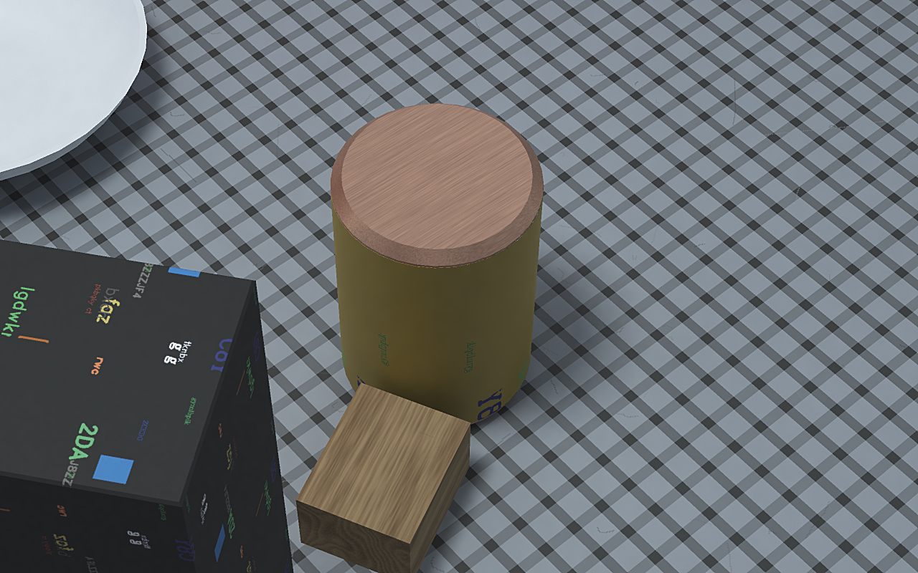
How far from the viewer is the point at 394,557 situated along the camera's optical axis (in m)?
0.63

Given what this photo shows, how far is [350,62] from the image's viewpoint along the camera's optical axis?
2.625 ft

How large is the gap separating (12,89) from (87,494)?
391 millimetres

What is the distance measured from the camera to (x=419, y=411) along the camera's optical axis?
652 mm

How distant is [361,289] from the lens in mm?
625

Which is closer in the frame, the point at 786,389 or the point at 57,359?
the point at 57,359

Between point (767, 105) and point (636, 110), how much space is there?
0.191 feet

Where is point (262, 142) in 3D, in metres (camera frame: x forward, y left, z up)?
(0.771, 0.085, 0.062)

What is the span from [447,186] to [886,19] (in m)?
0.30

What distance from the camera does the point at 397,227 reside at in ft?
1.98

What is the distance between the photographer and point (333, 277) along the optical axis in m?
0.73

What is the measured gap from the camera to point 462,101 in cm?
78.7

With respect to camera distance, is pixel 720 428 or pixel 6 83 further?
pixel 6 83

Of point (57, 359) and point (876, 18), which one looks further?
point (876, 18)

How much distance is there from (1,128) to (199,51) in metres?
0.10

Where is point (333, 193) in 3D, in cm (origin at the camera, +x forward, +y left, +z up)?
(61.5, 4.3, 3.2)

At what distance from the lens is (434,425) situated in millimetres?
648
